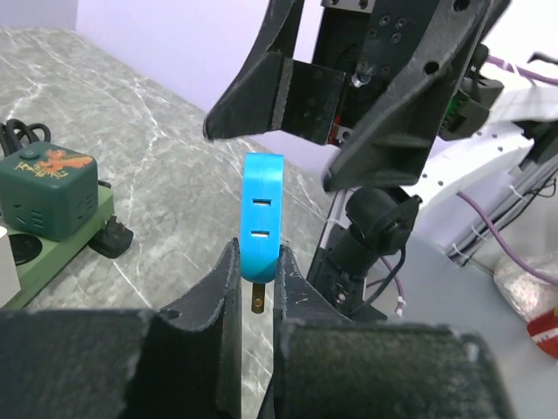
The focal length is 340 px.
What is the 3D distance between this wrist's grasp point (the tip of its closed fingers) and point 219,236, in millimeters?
314

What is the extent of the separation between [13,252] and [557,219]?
89.6cm

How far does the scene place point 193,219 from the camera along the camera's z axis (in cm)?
45.7

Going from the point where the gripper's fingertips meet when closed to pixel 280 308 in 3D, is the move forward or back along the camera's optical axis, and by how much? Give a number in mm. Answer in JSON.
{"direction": "back", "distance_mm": 66}

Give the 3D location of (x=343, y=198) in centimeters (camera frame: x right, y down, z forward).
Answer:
(14.0, -2.8, 72.2)

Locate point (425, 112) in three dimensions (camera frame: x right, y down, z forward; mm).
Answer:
(77, -51, 175)

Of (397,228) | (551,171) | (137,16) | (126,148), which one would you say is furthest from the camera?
(137,16)

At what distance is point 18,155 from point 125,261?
0.454 ft

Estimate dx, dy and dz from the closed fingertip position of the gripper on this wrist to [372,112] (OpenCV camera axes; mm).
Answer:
(50, -63, 7)

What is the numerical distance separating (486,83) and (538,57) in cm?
19.3

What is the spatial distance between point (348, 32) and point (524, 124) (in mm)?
365

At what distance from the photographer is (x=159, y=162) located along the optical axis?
52.3cm

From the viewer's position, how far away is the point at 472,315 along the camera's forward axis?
595 mm

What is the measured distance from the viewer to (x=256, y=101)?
206 millimetres

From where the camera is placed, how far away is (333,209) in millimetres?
659

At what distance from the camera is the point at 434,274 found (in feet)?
2.126

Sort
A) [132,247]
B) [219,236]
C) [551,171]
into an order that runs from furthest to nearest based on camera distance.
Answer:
1. [551,171]
2. [219,236]
3. [132,247]

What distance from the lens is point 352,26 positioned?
215 millimetres

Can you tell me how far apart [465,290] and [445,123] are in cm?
47.6

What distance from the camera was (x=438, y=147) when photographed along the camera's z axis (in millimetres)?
619

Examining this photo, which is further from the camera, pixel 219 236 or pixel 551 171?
pixel 551 171

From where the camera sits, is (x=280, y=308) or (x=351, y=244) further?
(x=351, y=244)

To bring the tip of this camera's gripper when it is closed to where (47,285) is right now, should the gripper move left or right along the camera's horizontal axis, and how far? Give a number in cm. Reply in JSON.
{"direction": "left", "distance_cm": 19.8}

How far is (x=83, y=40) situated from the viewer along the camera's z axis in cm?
74.4

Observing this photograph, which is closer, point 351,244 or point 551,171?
point 351,244

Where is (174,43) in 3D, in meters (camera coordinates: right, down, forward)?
(-0.221, -0.362, 0.728)

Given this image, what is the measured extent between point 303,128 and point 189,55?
1.978ft
